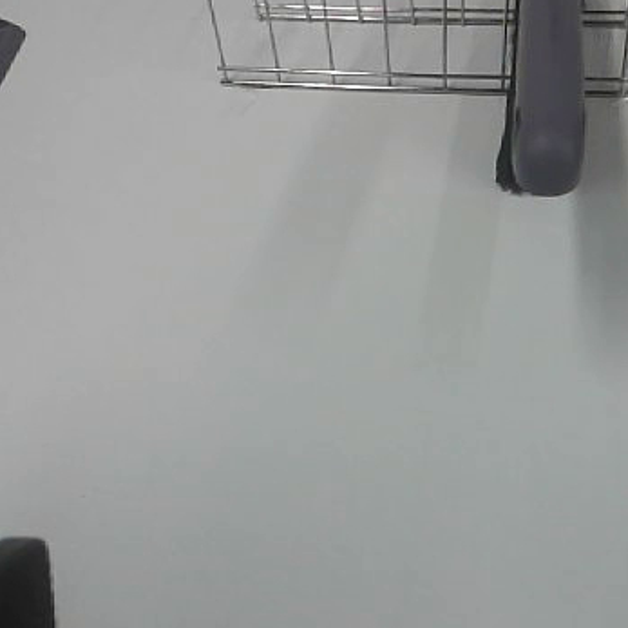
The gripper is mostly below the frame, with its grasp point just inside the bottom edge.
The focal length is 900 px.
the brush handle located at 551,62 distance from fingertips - 27.1 centimetres
